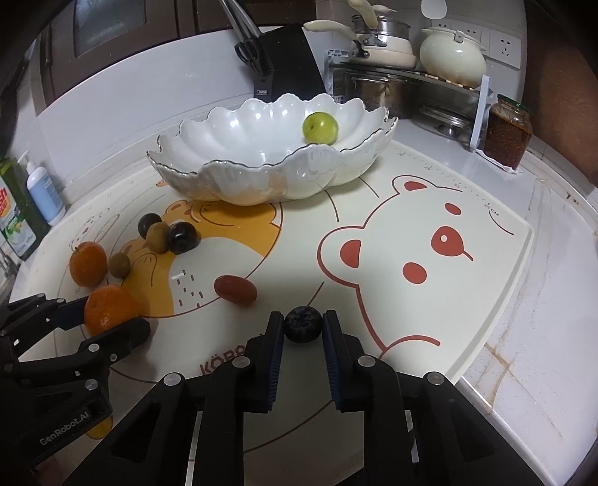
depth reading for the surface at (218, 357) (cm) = 12.2
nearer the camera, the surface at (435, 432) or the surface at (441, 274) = surface at (435, 432)
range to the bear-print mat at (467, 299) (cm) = 13.5
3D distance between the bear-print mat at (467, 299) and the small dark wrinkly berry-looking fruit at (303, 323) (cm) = 12.2
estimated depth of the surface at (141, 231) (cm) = 18.4
